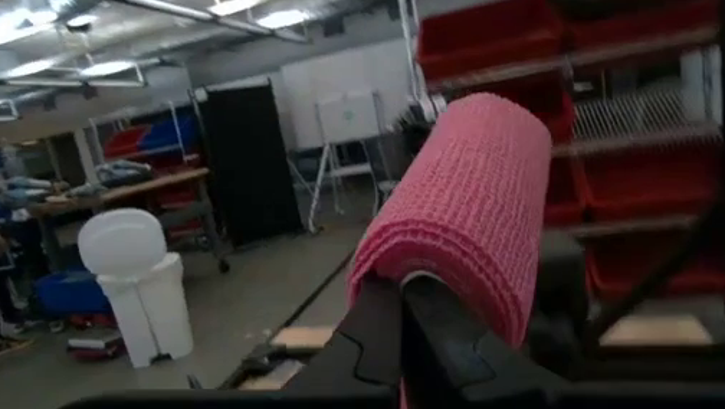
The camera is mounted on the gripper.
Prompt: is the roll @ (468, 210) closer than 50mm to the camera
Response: nope

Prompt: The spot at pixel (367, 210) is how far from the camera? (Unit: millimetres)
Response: 5320mm

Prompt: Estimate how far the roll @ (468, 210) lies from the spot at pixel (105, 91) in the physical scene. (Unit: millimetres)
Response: 6434mm

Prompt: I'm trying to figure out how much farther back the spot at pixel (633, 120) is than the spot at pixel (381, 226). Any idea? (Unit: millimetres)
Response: 1837mm

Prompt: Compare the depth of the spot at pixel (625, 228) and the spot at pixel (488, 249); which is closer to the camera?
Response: the spot at pixel (488, 249)

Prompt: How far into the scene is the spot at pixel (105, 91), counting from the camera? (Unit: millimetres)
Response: 5569mm

